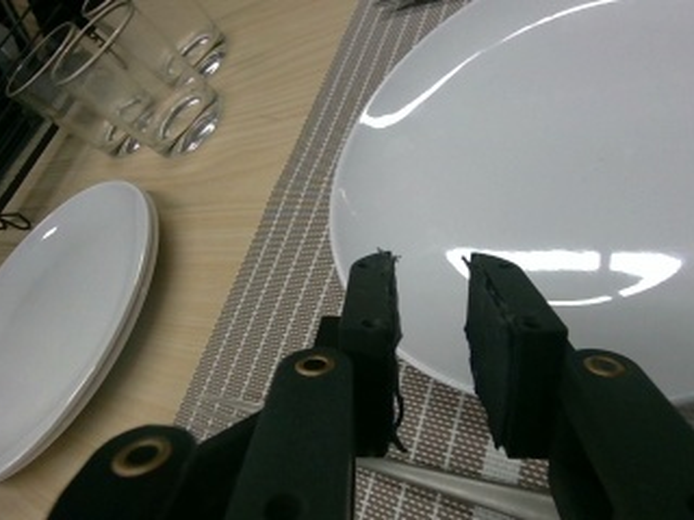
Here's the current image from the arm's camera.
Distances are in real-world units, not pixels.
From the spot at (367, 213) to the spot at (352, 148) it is 3.8 cm.
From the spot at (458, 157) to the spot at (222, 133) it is 20.2 cm.
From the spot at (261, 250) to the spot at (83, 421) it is 13.7 cm.
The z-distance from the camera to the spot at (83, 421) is 26.9 cm.
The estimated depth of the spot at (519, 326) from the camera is 7.1 cm.
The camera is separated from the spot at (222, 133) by 34.3 cm.
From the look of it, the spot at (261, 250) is 25.6 cm from the camera.
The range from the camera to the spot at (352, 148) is 22.5 cm.
